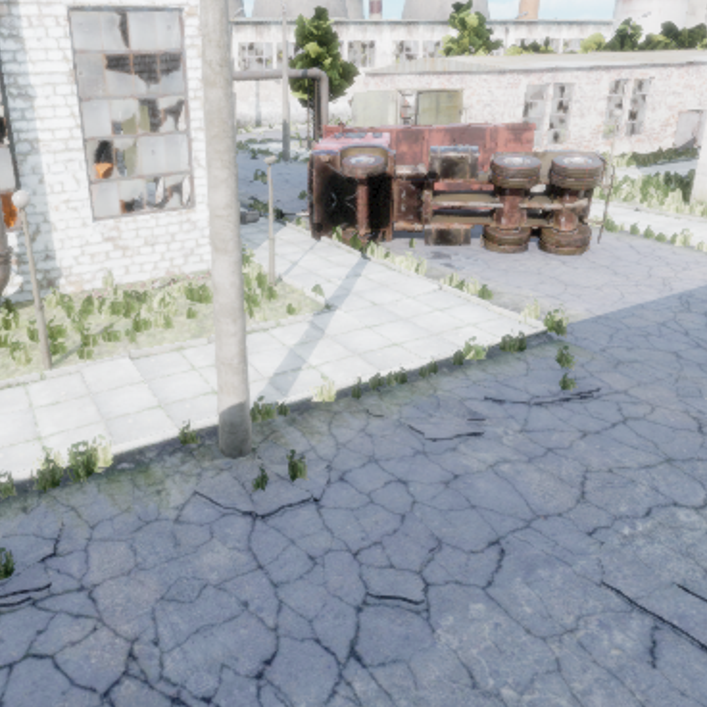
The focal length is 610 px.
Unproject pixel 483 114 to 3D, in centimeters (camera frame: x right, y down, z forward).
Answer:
(664, -1270, 3272)

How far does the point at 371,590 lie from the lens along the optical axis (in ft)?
23.0

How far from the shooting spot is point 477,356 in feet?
40.5

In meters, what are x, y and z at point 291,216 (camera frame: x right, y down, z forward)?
(-2.49, -5.38, 23.36)

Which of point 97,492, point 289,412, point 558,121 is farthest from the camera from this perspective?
point 558,121

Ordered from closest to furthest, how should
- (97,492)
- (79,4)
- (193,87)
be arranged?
(97,492), (79,4), (193,87)

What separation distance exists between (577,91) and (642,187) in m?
8.80

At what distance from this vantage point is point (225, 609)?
6667 millimetres

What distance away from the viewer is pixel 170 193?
2039 centimetres

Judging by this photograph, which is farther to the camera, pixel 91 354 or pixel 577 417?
pixel 91 354

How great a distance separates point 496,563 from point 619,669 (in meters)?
1.47

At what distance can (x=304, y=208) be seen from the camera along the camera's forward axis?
24637 mm

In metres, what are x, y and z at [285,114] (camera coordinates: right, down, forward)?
(-4.21, -14.64, 35.99)

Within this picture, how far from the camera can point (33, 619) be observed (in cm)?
631

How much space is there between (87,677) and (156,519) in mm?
2175

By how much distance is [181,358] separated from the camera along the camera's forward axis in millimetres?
11922

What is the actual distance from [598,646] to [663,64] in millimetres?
38334

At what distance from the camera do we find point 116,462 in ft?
28.8

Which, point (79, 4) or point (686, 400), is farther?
point (79, 4)

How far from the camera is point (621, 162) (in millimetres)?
33962

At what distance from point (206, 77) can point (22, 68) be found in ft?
28.6

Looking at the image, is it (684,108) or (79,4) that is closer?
(79,4)

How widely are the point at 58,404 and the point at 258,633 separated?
5.83m
